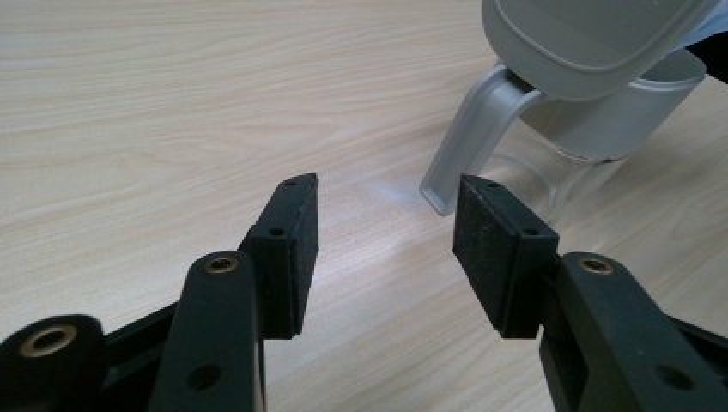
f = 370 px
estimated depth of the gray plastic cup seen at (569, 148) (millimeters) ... 162
